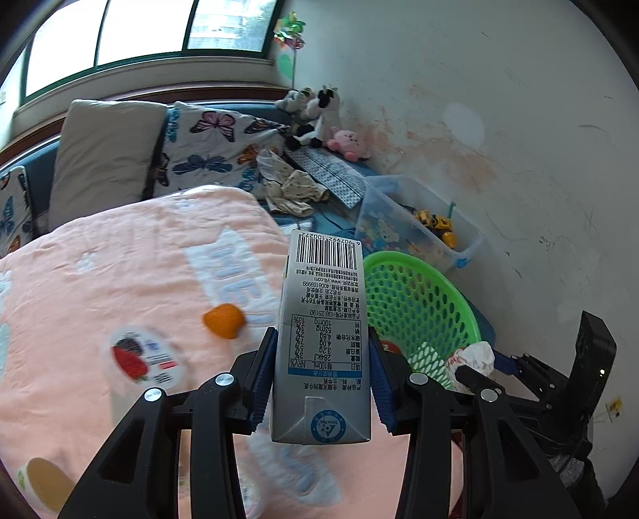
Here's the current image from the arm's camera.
The milk carton — how wide is it in reality? Measure in inches. Just the number.

1.6

Camera-to-paper ball range? Measure in inches. Just the number.

7.4

checking depth order, the milk carton or the yogurt tub nearer the camera?

milk carton

